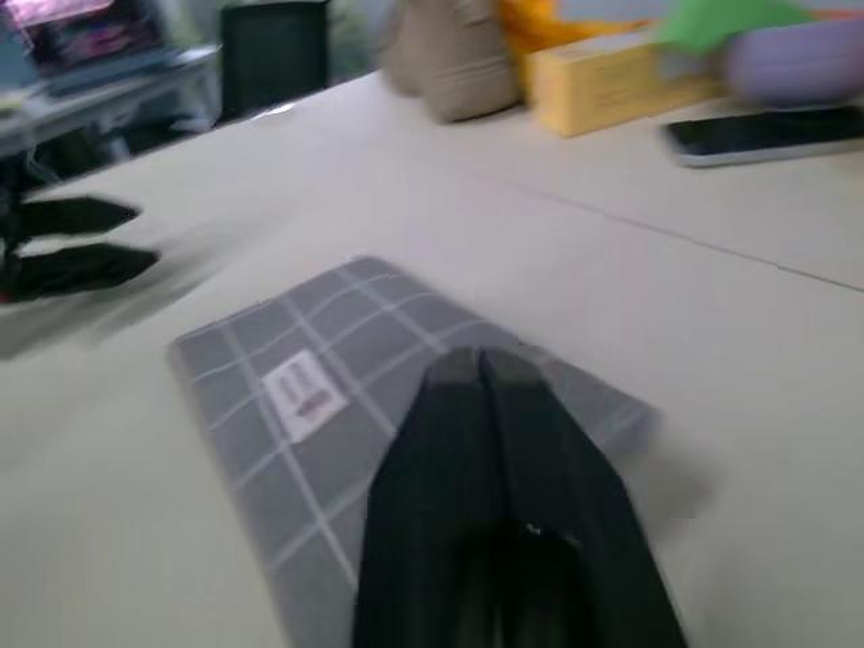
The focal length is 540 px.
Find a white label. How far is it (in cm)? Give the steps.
Position in the image: (307, 398)
Opposite edges: (279, 411), (327, 377)
Size in pixels = √((327 - 279)² + (411 - 377)²) = 59 px
True size ≈ 2.5 cm
Depth = focal length · true size / size in pixels = 540 · 2.5 / 59 = 22.9 cm
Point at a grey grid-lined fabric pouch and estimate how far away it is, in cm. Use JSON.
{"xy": [373, 324], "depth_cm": 25.7}
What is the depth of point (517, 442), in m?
0.066
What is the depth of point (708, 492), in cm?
16.8
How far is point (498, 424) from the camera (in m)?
0.068
